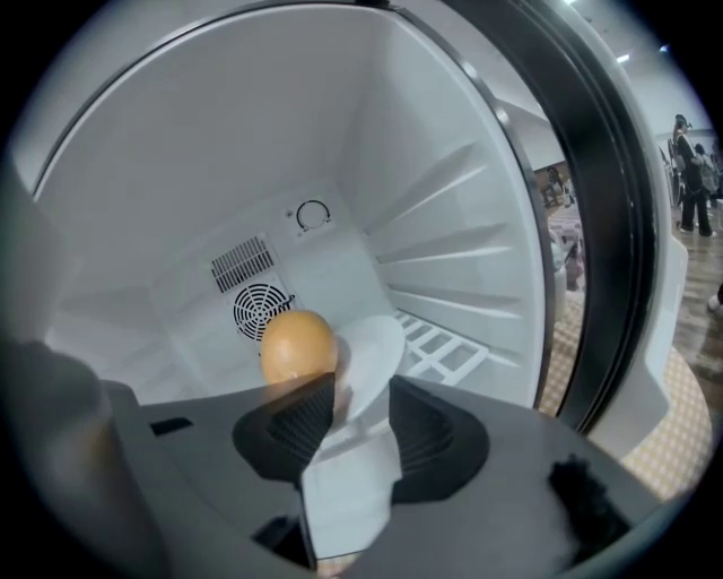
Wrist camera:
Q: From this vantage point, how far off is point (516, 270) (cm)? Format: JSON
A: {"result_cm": 7.0}
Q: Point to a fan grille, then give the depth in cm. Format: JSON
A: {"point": [257, 308], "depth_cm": 21.1}
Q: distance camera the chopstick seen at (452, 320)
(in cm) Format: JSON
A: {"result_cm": null}
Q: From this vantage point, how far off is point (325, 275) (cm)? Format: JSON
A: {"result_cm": 23.3}
